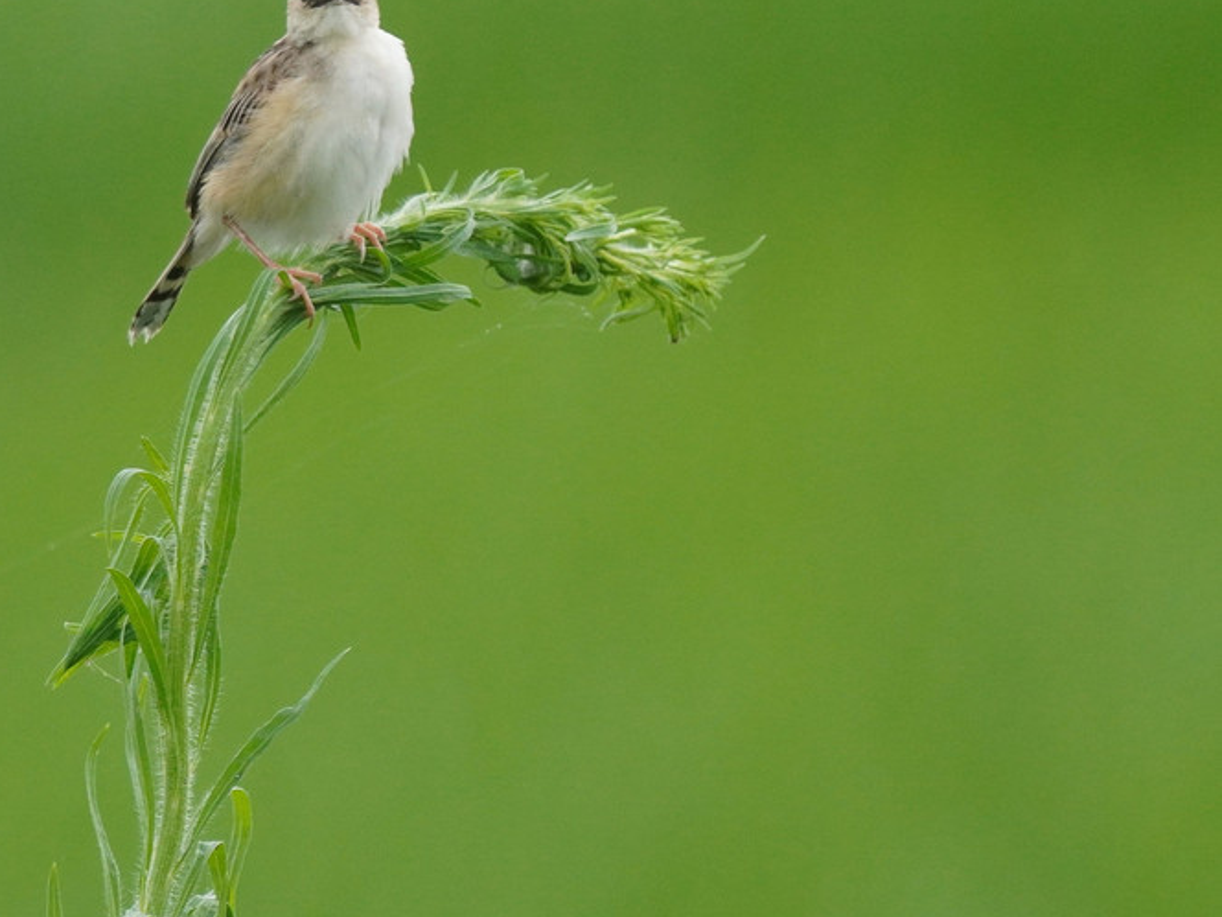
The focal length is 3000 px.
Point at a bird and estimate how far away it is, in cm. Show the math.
Location: (300, 142)
Opposite edges: (138, 341), (376, 0)
Span in pixels = √((376 - 138)² + (341 - 0)²) = 416 px
True span ≈ 8.9 cm
Distance from the camera = focal length · true span / span in pixels = 3000 · 8.9 / 416 = 64.2 cm
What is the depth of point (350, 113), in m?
0.64
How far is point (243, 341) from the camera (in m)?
0.38
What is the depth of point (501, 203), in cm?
41.1
